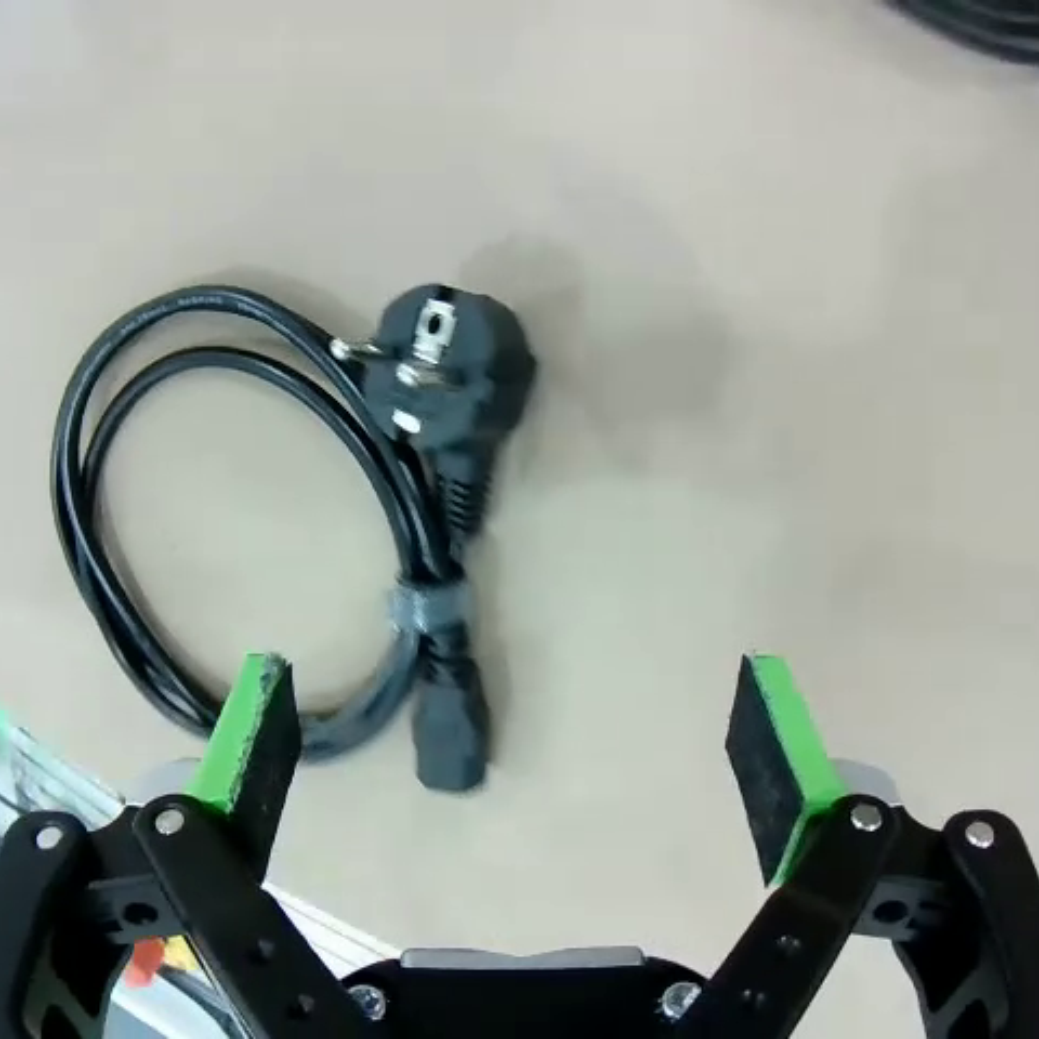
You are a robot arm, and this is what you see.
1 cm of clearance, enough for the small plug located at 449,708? no
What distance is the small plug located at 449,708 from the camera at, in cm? 21.5 cm from the camera.
